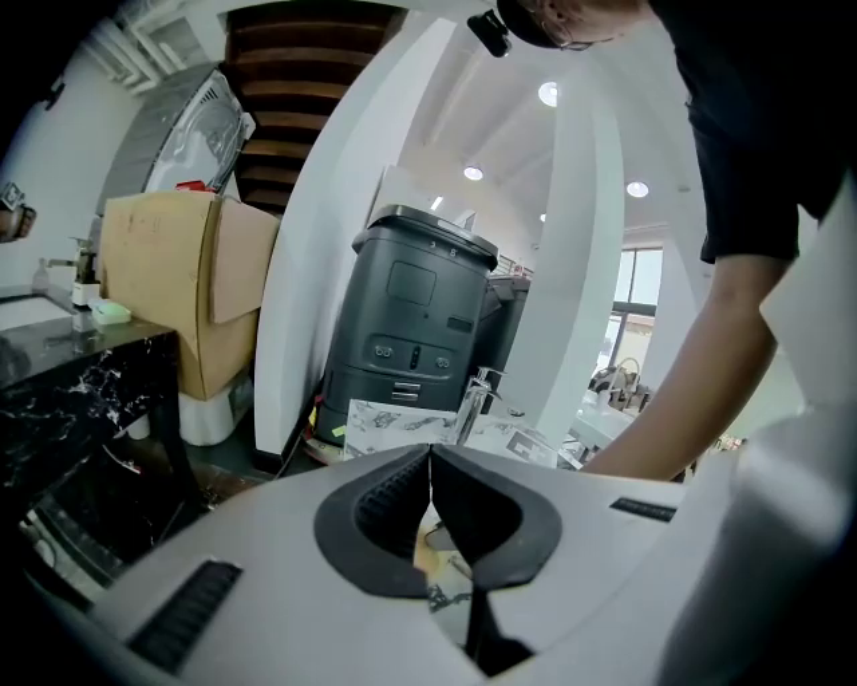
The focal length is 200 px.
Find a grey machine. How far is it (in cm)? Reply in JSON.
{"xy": [417, 322], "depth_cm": 69.8}
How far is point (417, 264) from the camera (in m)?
0.66
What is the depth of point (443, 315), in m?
0.73
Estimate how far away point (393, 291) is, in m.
0.65
